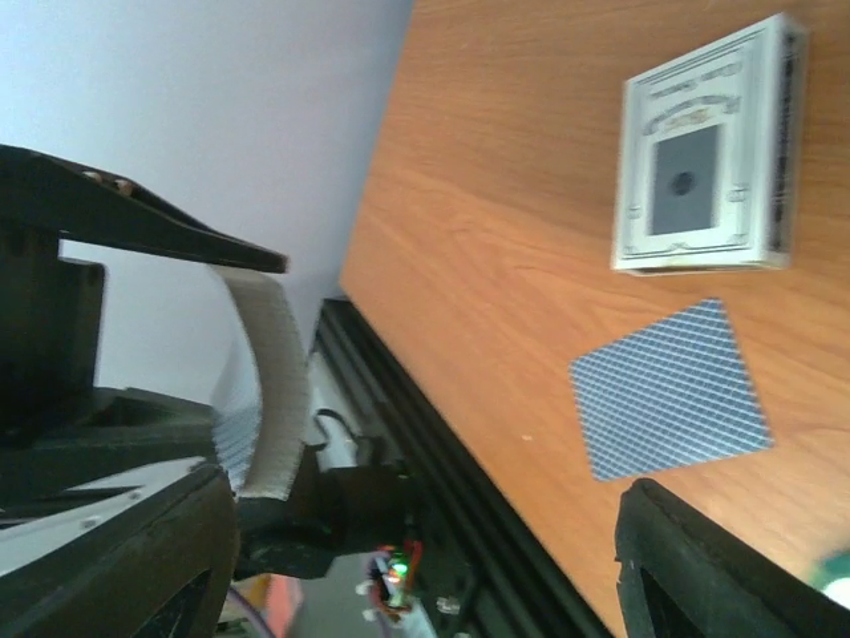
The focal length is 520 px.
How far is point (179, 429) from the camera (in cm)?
17.3
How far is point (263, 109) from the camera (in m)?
0.52
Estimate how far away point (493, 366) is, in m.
0.33
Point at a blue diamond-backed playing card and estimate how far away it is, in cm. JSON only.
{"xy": [666, 398], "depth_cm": 22.6}
